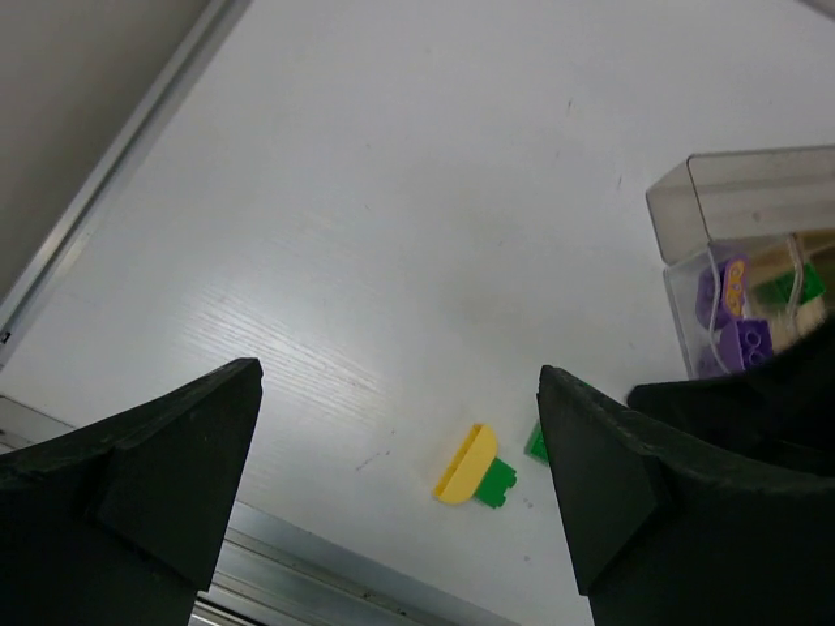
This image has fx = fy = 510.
Where is the purple lego at (732, 270) relative to the green lego at (500, 476) in the image, left or right?
right
Vertical direction only, in the image: which way is the purple lego at (732, 270) from the green lego at (500, 476), up or down?
up
